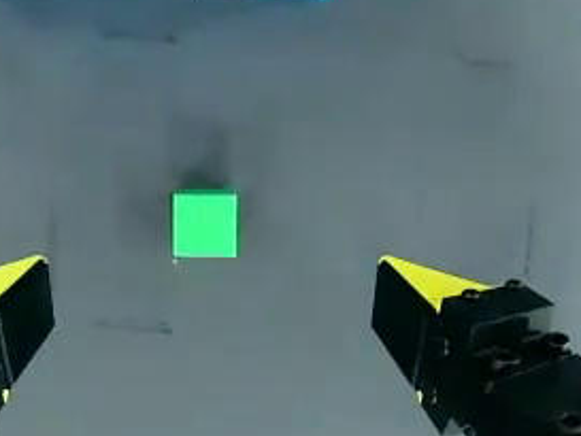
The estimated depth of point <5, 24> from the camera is 193 mm.
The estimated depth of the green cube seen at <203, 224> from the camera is 204 mm.
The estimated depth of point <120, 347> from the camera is 234 mm.
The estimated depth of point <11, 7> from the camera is 193 mm.
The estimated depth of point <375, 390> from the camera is 268 mm.
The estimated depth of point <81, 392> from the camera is 235 mm.
